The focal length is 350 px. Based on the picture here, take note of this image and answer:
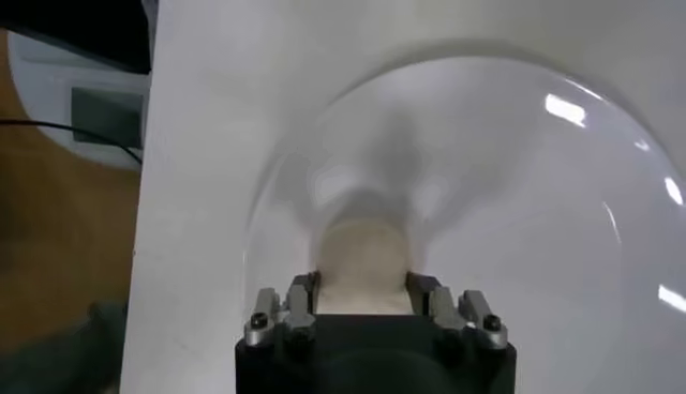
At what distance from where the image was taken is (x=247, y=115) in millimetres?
266

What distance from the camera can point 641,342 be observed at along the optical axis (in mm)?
251

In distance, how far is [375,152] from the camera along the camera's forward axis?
24.8 cm

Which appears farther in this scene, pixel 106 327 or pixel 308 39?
pixel 106 327

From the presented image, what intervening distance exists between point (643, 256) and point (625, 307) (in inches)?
1.56

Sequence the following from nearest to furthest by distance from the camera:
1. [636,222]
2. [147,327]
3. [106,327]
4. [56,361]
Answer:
[636,222] → [147,327] → [56,361] → [106,327]

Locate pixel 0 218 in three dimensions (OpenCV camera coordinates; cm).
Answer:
(-104.7, 6.1, 105.5)

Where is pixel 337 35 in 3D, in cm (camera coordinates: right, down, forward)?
(-0.7, -12.2, 26.1)

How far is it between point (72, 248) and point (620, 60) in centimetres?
131.7

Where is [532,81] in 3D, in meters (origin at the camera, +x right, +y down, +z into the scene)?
(0.125, -0.079, 0.235)

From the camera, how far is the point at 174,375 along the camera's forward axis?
0.893 ft

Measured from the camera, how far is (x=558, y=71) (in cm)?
25.6

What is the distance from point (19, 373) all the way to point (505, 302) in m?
0.851

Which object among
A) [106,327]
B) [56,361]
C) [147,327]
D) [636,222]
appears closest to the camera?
[636,222]

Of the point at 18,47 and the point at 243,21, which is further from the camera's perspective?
the point at 18,47

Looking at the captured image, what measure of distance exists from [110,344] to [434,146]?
36.31 inches

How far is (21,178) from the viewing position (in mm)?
1038

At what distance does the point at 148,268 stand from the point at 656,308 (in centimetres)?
37.6

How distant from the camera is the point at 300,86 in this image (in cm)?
26.4

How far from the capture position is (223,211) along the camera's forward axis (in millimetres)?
268

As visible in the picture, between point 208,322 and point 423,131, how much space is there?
8.56 inches

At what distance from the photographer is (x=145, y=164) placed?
0.886 feet
